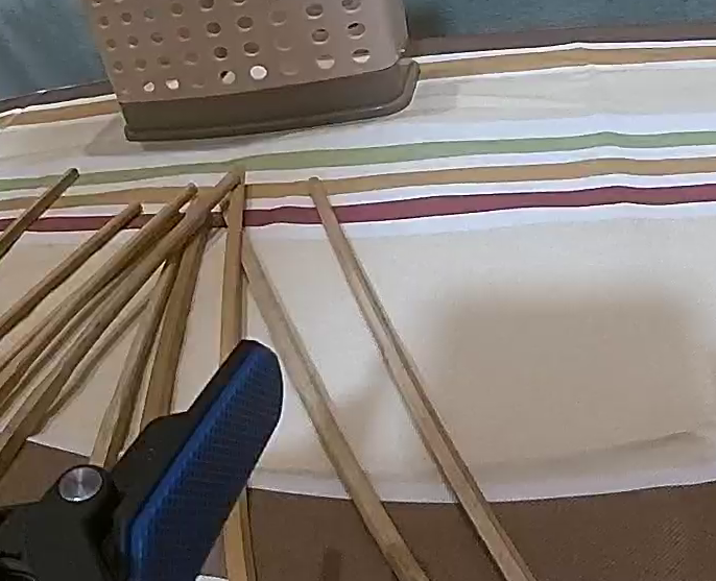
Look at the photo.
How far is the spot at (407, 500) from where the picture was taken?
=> 17 cm
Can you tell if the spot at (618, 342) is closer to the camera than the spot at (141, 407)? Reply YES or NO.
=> YES
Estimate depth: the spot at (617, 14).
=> 45 cm
